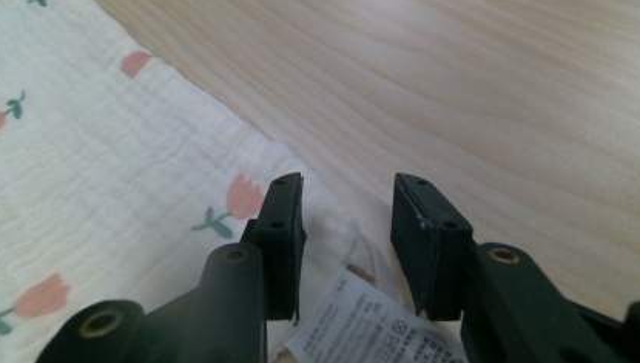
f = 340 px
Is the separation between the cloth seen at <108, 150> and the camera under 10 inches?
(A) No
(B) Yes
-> B
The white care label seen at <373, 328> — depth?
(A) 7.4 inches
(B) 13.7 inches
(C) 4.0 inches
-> C
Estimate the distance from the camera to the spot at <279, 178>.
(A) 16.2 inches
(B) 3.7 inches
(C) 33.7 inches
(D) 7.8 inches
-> B
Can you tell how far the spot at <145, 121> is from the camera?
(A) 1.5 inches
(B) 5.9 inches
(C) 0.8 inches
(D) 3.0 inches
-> B
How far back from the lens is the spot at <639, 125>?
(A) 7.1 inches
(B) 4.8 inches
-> B
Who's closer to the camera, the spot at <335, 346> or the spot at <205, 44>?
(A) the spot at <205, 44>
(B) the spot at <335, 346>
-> B
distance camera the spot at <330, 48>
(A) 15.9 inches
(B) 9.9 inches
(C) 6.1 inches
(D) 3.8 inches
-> C
